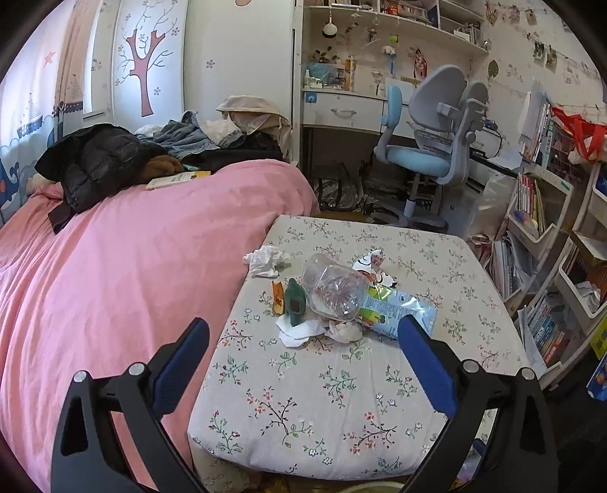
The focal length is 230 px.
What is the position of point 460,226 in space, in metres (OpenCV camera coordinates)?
(0.803, -0.145, 0.991)

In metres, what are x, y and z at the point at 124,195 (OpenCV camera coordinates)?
(-0.575, -0.191, 0.571)

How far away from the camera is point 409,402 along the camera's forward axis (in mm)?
215

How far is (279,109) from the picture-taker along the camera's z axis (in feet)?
2.94

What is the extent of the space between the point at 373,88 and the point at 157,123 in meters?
1.45

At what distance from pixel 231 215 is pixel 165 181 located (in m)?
0.43

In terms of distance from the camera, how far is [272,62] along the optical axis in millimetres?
843

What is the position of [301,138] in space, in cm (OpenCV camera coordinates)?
(-1.2, -58.8, 107.7)

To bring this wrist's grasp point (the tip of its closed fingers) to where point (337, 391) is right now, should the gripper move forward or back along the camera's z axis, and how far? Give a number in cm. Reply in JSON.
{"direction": "forward", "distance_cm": 10.2}

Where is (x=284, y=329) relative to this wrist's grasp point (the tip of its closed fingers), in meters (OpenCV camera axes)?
(-0.025, 0.066, 0.170)

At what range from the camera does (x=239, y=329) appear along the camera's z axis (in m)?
0.30

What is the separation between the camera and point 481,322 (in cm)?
30.4

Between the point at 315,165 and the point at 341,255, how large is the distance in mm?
1416

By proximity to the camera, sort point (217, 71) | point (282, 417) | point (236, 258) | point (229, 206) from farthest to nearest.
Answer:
point (217, 71), point (229, 206), point (236, 258), point (282, 417)

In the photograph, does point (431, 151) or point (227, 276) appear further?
point (431, 151)

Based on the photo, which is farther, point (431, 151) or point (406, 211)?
point (406, 211)

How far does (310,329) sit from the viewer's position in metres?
0.29

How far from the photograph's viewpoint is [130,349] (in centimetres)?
20.6

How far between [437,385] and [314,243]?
1.366 ft

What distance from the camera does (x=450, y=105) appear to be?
613 millimetres

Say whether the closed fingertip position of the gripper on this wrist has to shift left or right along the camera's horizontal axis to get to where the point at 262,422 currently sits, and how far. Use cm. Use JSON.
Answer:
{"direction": "left", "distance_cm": 4.2}

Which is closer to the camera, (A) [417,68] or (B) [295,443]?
(B) [295,443]

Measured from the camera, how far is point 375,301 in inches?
11.67

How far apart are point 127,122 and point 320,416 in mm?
1749

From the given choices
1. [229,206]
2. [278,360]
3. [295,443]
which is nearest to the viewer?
[295,443]

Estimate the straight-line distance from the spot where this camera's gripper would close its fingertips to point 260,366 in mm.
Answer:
169

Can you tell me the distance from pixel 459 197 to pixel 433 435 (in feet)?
3.89
